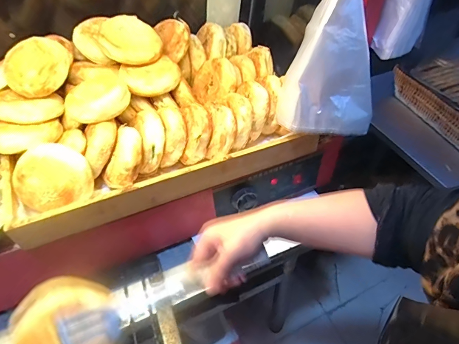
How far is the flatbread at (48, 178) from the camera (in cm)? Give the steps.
Edge pixels: (11, 180), (94, 180)
Actual size ≈ 12.2 cm
Apparent size = 94 − 11 = 83 px
Focal length ≈ 330 px
Depth = focal length × actual size ÷ apparent size = 330 × 12.2 ÷ 83 = 48.5 cm
